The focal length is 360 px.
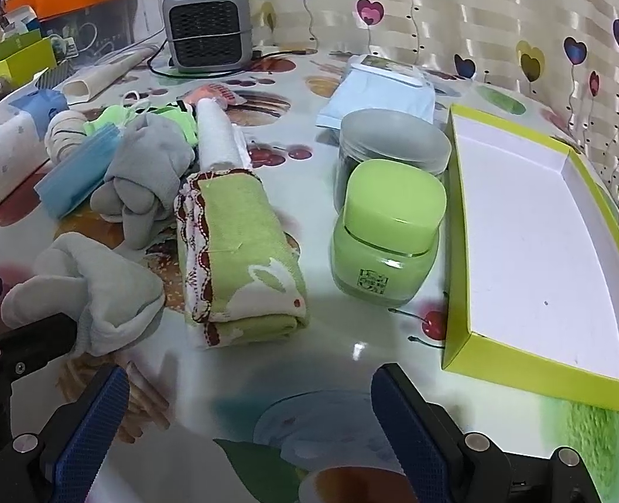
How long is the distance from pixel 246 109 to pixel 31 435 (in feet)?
1.179

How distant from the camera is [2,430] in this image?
0.066 meters

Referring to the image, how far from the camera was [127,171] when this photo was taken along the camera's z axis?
0.649ft

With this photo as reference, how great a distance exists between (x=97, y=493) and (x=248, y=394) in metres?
0.083

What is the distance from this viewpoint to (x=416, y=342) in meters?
0.177

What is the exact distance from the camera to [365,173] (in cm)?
17.1

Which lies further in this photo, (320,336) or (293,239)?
(293,239)

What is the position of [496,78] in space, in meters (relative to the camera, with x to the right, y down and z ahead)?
(0.364, -0.322, 0.555)

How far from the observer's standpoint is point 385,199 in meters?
0.158

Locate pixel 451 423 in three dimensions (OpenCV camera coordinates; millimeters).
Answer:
(39, 44, 83)

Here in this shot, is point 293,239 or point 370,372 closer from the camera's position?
point 370,372

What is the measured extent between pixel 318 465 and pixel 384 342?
0.070 meters

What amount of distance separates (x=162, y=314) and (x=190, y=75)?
41.5 centimetres

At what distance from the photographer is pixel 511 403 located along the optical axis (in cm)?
15.2

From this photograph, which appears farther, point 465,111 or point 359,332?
point 465,111

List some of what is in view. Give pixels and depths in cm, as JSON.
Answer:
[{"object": "fruit-patterned counter", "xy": [355, 344], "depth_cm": 17.5}]

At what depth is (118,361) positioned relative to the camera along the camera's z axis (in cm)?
15.4

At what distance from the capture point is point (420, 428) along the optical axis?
0.081 metres
